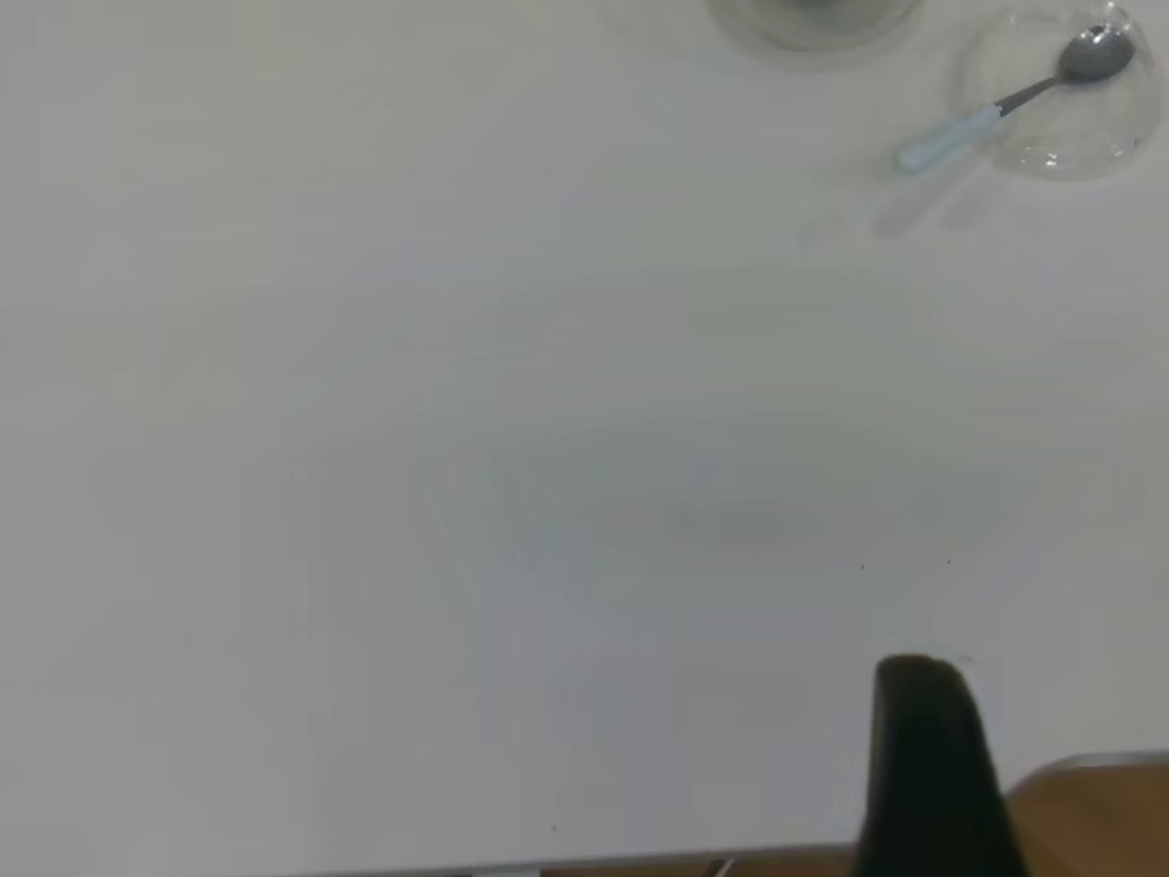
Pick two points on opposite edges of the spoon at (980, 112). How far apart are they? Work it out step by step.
Actual size: about 11.6 cm
Endpoints: (897, 154), (1128, 38)
Apparent size = sqrt((1128 - 897)^2 + (154 - 38)^2) = 258 px
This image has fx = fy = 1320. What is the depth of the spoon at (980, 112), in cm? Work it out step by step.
Depth = focal length * actual size / apparent size = 1320 * 11.6 / 258 = 59.3 cm
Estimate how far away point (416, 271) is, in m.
0.544
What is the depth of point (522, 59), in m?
0.591
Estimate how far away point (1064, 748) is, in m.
0.455
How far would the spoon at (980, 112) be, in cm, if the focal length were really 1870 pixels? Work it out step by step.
Depth = focal length * actual size / apparent size = 1870 * 11.6 / 258 = 84.1 cm
